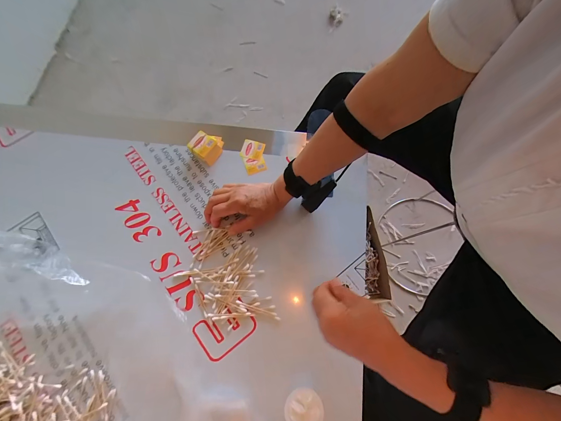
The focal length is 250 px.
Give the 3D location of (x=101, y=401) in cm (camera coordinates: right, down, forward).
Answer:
(-27.1, 29.0, 37.4)

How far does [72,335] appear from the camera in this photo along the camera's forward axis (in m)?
0.402

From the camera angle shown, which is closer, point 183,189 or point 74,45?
point 183,189

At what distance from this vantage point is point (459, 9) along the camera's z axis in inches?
7.63

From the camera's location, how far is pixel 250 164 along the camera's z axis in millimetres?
484

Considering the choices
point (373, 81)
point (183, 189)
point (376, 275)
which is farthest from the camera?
point (376, 275)

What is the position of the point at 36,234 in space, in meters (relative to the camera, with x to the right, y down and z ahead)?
(-0.446, 0.043, 0.451)

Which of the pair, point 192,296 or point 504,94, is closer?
point 504,94

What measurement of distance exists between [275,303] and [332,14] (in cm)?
135.2

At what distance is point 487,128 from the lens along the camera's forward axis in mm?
214

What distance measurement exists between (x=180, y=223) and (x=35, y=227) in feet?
0.868

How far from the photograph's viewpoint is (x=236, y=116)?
1.010 meters

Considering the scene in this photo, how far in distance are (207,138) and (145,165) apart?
0.449 ft

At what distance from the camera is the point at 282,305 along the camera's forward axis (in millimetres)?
415

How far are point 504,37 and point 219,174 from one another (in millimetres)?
418

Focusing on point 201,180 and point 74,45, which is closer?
point 201,180

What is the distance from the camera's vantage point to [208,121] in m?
0.994

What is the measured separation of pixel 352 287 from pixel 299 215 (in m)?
0.155

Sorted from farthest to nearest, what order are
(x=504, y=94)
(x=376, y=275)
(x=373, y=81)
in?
(x=376, y=275) → (x=373, y=81) → (x=504, y=94)

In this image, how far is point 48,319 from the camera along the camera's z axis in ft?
1.342

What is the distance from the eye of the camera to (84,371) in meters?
0.387

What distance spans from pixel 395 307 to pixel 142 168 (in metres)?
0.850

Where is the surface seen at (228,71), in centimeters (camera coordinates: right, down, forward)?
(-23.4, -62.6, 110.8)
